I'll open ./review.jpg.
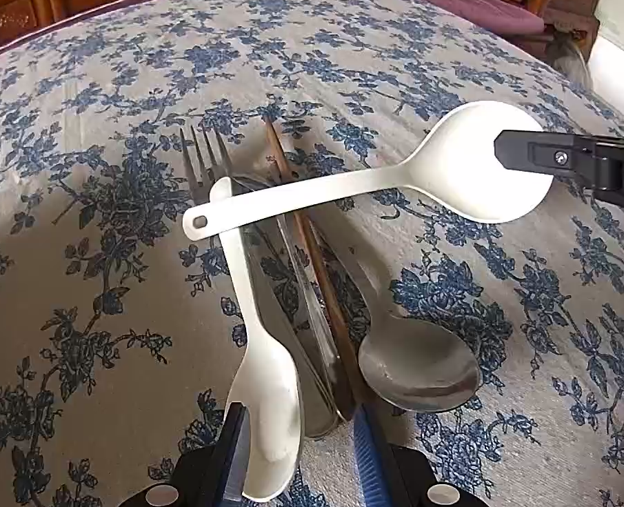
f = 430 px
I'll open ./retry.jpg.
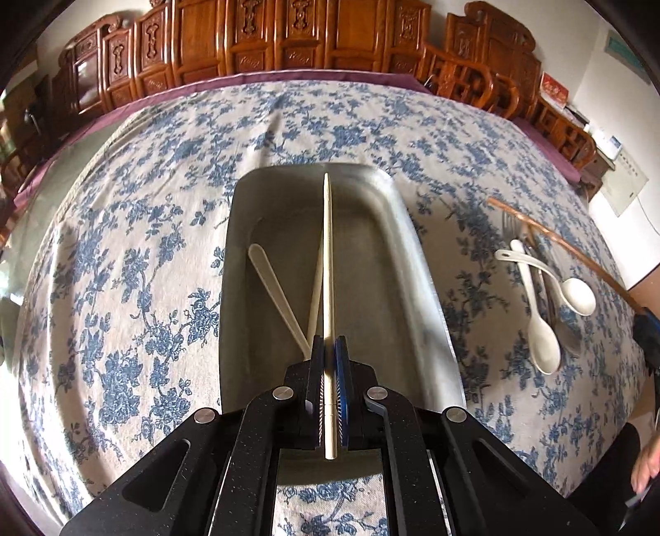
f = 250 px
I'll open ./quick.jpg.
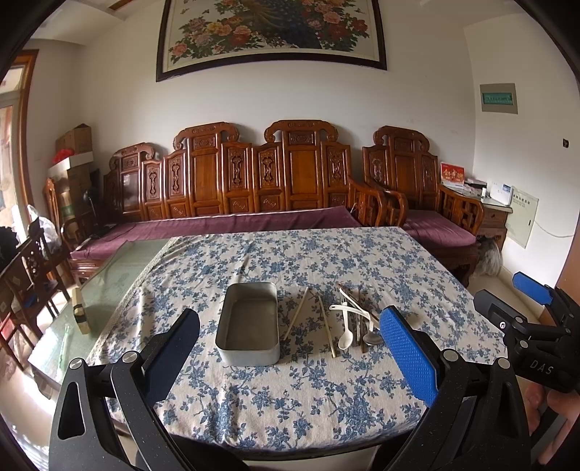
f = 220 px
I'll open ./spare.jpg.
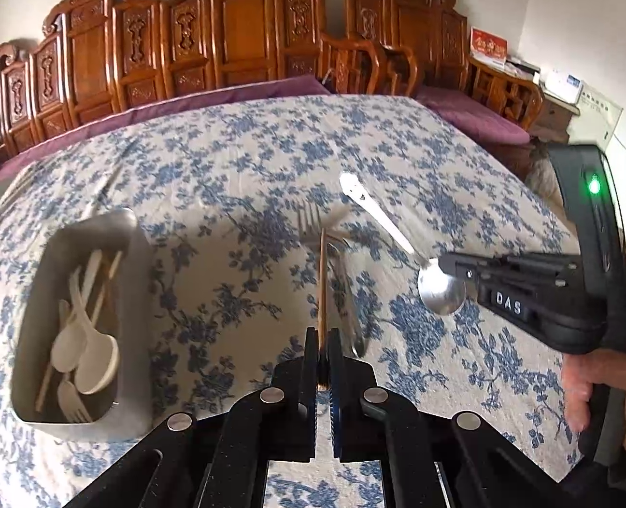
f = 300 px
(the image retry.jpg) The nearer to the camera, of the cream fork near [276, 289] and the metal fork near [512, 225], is the cream fork.
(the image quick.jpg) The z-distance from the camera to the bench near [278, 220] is 139.1 cm.
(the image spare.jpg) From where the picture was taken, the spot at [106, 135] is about 52.5 cm away.
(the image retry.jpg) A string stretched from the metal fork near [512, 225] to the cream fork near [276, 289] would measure 29.5 cm.
